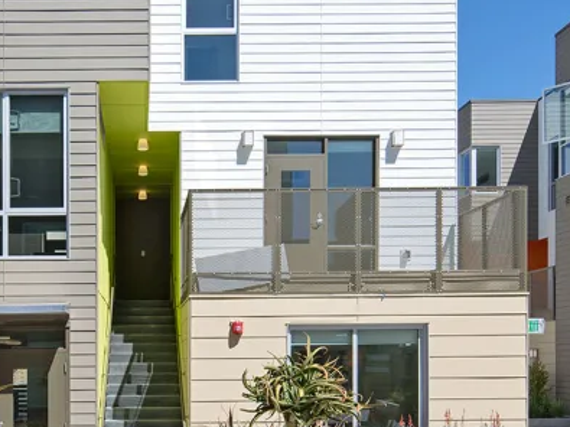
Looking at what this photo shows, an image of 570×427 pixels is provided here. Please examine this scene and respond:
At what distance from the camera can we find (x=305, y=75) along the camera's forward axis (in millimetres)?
16104

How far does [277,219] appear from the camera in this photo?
13626 millimetres

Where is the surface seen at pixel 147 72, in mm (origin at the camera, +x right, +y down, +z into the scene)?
(-1680, -1723, 13032)

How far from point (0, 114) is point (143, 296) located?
773 cm

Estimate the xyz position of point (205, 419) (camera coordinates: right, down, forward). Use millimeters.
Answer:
(-982, 2531, 13149)

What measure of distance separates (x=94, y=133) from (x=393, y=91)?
17.2 feet

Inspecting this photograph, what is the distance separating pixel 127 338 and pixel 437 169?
17.7ft

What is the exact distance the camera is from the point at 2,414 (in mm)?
12528

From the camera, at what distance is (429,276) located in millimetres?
13915

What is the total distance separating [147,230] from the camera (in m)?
20.2

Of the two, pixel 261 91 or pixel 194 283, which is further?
pixel 261 91

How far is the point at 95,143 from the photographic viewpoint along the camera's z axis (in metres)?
12.8

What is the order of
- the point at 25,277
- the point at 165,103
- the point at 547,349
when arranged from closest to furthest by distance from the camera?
the point at 25,277 → the point at 165,103 → the point at 547,349

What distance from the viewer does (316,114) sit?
52.6ft

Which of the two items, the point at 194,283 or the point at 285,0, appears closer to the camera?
the point at 194,283

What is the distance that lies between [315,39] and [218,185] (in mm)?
2628

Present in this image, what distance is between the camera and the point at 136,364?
15.7m

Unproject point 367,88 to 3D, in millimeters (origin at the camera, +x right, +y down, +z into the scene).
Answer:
(1186, -1848, 16230)

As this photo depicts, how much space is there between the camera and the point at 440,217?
1391 cm

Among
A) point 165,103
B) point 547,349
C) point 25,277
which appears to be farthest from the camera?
point 547,349

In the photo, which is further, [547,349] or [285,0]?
[547,349]

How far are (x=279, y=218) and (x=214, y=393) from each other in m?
2.33

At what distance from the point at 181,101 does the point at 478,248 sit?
4.78m
